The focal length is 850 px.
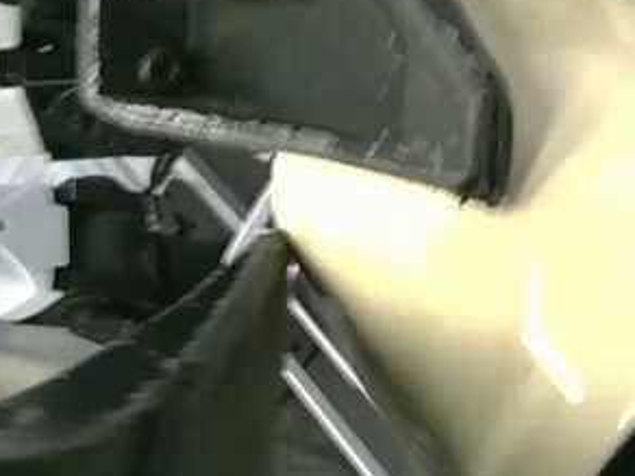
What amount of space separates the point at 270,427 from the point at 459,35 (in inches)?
2.42

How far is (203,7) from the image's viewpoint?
5.61 inches

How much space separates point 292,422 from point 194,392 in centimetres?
46.6

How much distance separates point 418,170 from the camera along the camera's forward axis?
0.334ft

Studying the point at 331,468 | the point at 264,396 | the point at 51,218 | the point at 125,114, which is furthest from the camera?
the point at 331,468

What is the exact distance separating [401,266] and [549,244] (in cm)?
2.3

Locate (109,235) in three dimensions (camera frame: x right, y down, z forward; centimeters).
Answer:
(-11.5, -0.3, 50.2)

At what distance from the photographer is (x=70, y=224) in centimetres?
48.9

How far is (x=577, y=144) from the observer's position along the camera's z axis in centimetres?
9.8

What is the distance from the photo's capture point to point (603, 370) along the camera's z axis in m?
0.090

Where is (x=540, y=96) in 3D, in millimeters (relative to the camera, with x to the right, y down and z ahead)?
(28, -18, 103)

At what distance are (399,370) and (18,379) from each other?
0.701 meters

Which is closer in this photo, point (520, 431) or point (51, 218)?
point (520, 431)

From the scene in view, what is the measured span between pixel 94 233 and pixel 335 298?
1.280ft

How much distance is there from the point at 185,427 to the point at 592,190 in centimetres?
5.1

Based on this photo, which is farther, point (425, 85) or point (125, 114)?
point (125, 114)

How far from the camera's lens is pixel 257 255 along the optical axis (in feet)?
0.444

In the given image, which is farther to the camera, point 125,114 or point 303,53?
point 125,114

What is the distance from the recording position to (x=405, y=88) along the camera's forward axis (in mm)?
102

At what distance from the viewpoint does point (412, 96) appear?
0.101 meters

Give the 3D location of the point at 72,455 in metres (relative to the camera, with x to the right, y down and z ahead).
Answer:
(-0.017, 0.015, 0.065)

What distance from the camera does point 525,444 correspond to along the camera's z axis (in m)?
0.097

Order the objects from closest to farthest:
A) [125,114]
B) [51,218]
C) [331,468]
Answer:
1. [125,114]
2. [51,218]
3. [331,468]
